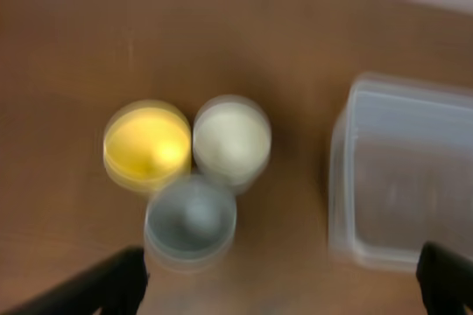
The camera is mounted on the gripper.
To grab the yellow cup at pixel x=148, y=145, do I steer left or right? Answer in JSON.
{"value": "left"}
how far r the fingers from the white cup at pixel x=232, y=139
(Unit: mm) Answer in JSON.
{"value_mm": 210}
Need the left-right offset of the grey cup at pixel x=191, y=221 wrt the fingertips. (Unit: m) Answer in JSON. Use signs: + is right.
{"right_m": -0.097}
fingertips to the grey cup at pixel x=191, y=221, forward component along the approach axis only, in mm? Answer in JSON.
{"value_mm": 190}
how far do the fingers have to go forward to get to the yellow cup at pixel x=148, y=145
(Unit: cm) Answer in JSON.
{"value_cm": 22.6}
